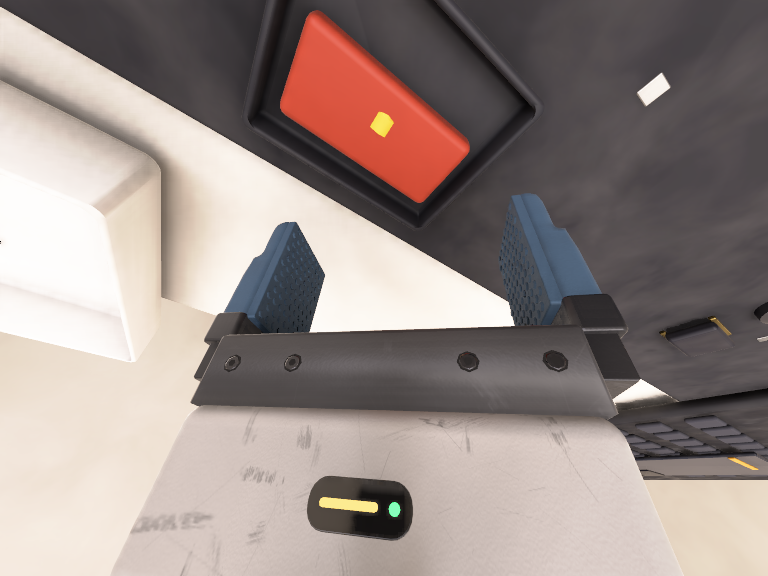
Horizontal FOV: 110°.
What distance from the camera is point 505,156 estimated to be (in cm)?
12.6

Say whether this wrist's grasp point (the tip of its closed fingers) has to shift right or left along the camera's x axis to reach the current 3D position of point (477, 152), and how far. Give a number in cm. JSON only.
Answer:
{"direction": "right", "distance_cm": 3.2}

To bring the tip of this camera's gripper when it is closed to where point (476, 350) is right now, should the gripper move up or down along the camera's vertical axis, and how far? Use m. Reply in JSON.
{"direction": "down", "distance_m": 0.036}

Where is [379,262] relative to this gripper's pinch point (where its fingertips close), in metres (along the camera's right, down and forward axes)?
(-0.012, 0.003, 0.074)

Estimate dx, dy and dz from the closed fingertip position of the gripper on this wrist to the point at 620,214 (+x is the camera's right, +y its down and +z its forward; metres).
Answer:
(0.118, -0.017, 0.016)

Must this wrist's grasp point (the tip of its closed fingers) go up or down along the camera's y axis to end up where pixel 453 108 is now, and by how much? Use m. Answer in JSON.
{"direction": "up", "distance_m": 0.047}

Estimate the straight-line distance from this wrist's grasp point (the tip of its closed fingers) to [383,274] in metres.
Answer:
0.085

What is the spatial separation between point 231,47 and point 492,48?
0.310 ft

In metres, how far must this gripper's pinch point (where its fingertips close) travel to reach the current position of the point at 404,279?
0.088

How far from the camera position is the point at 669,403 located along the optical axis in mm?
354

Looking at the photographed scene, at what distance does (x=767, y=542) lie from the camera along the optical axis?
4.506ft

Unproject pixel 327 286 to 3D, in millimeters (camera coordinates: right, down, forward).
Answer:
(-48, -1, 231)

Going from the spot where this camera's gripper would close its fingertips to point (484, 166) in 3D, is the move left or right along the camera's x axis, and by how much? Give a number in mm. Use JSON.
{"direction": "right", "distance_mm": 33}

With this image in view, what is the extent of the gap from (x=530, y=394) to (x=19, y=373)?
194.2 cm

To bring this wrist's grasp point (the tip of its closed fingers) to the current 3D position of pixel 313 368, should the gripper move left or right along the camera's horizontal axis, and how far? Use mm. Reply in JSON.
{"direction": "left", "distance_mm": 26}

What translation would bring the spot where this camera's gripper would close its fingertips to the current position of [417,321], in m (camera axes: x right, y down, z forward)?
(0.024, 0.055, 0.135)

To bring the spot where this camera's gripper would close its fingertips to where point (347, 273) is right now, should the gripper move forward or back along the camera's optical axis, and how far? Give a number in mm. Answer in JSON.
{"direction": "forward", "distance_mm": 86}

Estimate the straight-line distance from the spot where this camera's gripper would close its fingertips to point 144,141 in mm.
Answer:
147

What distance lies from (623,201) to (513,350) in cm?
13.5

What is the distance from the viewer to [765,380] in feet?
0.929
